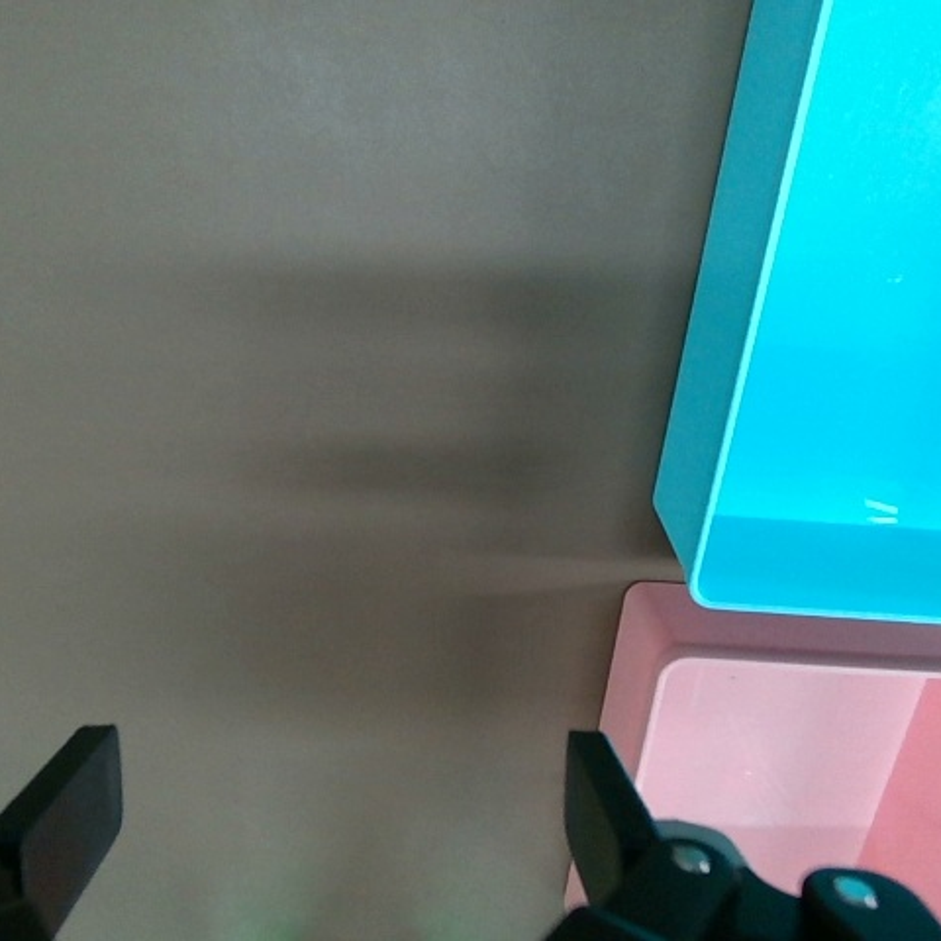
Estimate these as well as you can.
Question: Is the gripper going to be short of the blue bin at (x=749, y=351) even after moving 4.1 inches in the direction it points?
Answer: yes

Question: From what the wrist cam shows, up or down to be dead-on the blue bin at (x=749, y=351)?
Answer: up

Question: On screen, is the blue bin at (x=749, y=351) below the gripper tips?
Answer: no

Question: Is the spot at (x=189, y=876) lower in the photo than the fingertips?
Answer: yes

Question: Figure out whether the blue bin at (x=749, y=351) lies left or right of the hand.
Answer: right

